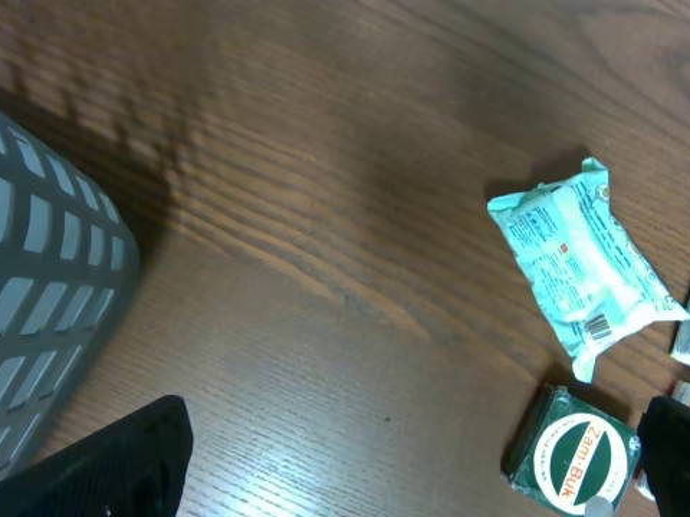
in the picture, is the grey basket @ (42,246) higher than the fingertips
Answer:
yep
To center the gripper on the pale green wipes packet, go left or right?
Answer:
right
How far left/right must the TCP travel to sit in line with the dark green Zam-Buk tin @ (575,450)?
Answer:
right by 9.5 centimeters
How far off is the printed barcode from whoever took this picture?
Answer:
about 27.2 centimeters
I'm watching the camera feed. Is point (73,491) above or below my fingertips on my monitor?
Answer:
below
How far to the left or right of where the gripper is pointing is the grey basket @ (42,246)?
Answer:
left by 13.7 centimeters
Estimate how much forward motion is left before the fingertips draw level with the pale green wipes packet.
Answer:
about 16.6 centimeters
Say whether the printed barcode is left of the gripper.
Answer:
nope
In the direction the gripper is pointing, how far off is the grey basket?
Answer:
about 8.6 centimeters
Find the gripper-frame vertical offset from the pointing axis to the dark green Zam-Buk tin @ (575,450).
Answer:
down by 14.6 centimeters
